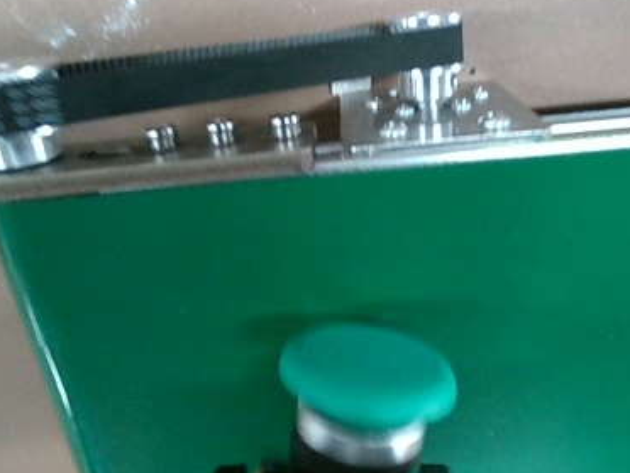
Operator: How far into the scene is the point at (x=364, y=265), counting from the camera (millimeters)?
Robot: Approx. 159 millimeters
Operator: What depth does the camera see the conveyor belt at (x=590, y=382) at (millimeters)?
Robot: Approx. 170 millimeters
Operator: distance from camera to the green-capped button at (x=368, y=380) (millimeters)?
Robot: Approx. 147 millimeters
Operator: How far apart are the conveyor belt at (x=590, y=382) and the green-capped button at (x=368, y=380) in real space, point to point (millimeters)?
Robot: Approx. 66 millimeters
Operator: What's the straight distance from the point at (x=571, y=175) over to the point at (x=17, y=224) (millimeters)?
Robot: Approx. 129 millimeters
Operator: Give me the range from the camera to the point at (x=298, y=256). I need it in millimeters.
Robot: Approx. 158 millimeters
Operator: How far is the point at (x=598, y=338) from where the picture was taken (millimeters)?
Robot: Approx. 164 millimeters
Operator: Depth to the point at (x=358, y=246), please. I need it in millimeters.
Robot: Approx. 157 millimeters
